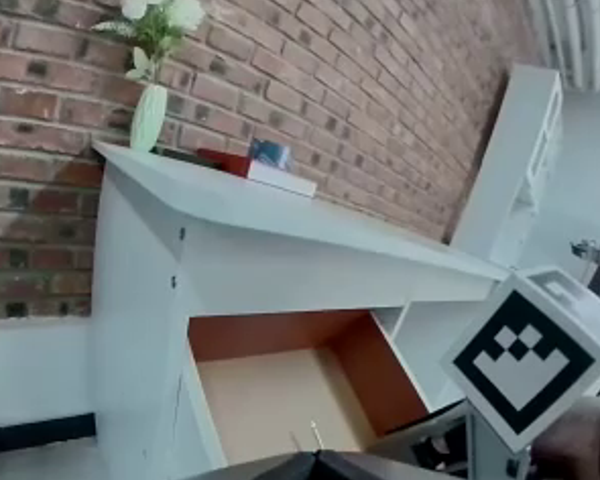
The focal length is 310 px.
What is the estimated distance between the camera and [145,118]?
0.540 m

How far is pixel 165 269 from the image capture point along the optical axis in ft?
0.667

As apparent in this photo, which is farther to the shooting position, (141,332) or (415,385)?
(415,385)

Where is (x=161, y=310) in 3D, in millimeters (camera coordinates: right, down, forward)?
(-100, 47, 207)

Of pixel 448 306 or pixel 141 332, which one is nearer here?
pixel 141 332

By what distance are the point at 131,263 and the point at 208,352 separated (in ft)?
0.425

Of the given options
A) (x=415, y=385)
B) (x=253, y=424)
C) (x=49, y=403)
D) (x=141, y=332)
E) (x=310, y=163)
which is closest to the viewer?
(x=141, y=332)

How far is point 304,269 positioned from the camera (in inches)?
9.76

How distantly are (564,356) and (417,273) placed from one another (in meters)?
0.288

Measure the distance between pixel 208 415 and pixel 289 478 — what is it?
13.9 cm

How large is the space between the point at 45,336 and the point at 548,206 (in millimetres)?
3123

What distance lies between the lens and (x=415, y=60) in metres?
1.049

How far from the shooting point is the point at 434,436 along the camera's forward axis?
5.95 inches

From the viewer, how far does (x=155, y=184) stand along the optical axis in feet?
0.510

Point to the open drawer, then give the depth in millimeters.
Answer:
[277, 389], 354 millimeters

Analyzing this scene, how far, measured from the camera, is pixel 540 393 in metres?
0.103

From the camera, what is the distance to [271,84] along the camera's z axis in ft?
2.478

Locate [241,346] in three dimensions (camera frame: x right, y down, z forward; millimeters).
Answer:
(-73, 127, 352)
